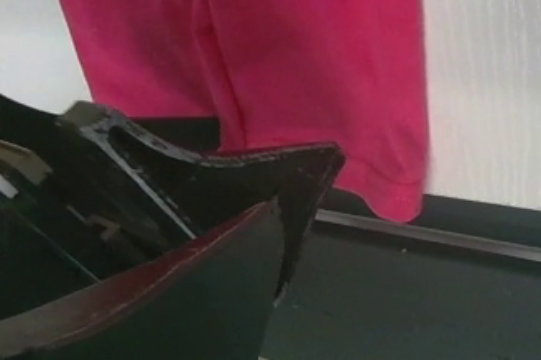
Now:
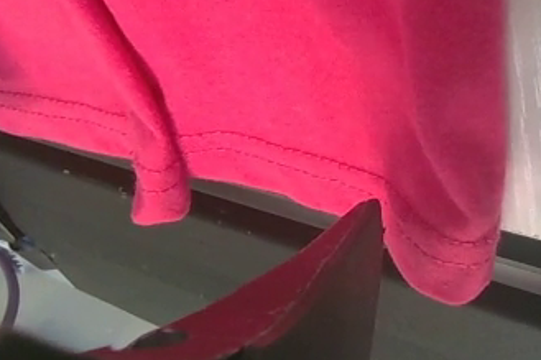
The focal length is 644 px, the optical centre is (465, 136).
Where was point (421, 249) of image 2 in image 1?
[387, 196]
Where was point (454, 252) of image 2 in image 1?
[405, 196]
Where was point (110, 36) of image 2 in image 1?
[218, 88]
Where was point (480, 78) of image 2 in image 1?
[416, 98]
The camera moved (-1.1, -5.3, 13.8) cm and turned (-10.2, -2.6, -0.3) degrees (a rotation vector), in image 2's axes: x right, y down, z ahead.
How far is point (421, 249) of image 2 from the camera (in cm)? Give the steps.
In image 1: (387, 196)
Lens distortion: small
Corrected for the turn = (387, 196) rotated by (10.2, 2.6, 0.3) degrees = (417, 81)
Parallax in y = 81 - 249 = -168 px
Pixels from centre = 81 - 136 = -55 px
Depth = (focal length × move down - pixels from centre × move ahead) / parallax = (644 × (-5.3) - (-55) × 13.8) / (-168) = (-3413.2 - (-759)) / (-168) = -2654.2 / (-168) = 15.8 cm
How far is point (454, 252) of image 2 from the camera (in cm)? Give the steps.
In image 1: (405, 196)
Lens distortion: small
Corrected for the turn = (405, 196) rotated by (10.2, 2.6, 0.3) degrees = (434, 81)
Parallax in y = 81 - 252 = -171 px
Pixels from centre = 81 - 136 = -55 px
Depth = (focal length × move down - pixels from centre × move ahead) / parallax = (644 × (-5.3) - (-55) × 13.8) / (-171) = (-3413.2 - (-759)) / (-171) = -2654.2 / (-171) = 15.5 cm
